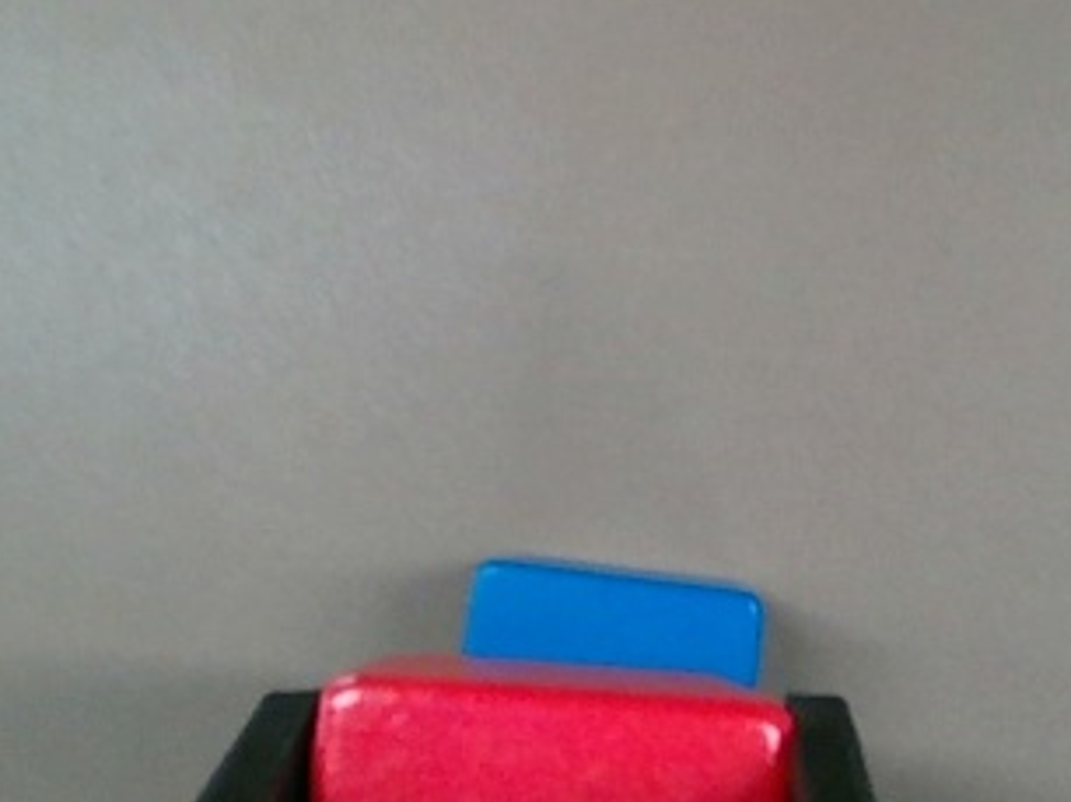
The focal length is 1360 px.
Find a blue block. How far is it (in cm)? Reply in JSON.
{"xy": [540, 611], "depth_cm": 22.1}
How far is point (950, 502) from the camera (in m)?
0.27
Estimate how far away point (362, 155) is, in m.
0.29
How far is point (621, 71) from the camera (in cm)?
28.9
